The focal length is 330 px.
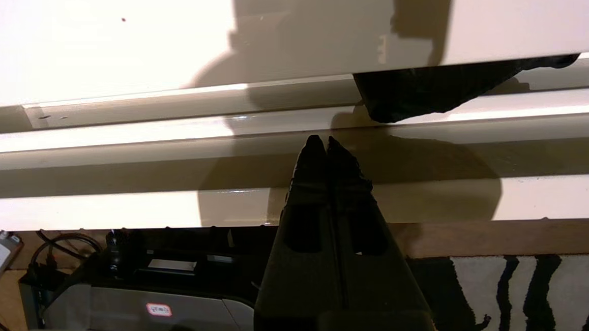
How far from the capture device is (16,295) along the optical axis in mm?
796

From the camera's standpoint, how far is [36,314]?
699mm

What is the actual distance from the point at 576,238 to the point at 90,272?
0.79 meters

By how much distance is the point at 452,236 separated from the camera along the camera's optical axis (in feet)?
2.00

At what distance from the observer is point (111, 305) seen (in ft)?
1.44

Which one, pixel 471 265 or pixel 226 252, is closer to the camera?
pixel 226 252

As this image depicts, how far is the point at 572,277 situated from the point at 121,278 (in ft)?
2.56

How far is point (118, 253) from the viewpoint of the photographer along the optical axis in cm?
44.0

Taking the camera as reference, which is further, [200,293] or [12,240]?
[12,240]

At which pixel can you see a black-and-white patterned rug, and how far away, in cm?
[536,290], 63.2 cm

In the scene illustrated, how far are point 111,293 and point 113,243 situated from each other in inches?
2.53

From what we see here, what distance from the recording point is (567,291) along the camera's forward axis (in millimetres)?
624

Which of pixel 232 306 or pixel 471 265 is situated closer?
pixel 232 306

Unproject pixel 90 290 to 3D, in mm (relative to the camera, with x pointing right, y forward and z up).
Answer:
(-274, 434, -168)

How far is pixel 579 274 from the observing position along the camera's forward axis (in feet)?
1.99

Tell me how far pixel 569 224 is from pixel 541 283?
0.13 m

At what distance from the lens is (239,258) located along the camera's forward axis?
1.581 feet

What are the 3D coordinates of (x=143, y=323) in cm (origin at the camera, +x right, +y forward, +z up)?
(-20.9, 44.7, -21.8)
